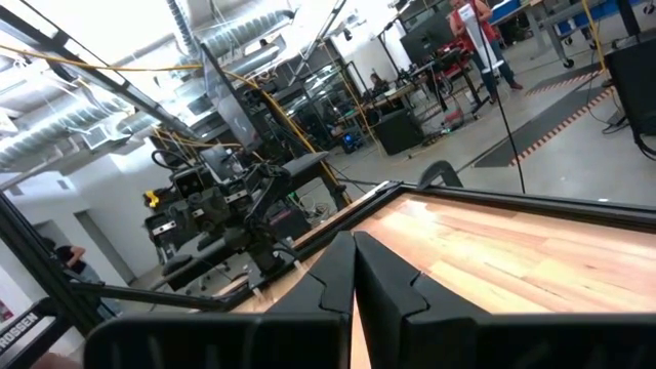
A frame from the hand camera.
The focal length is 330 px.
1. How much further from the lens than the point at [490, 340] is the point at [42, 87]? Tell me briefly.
Estimated 3.77 m.
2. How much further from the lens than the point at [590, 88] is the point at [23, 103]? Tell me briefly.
Estimated 0.59 m.
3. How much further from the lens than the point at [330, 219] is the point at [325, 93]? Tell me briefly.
Estimated 4.52 m.
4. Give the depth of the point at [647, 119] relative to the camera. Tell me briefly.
Looks like 1.86 m.
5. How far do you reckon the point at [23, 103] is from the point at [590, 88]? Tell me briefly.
~6.24 m
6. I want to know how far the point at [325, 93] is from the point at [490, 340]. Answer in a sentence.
It comes to 5.59 m.
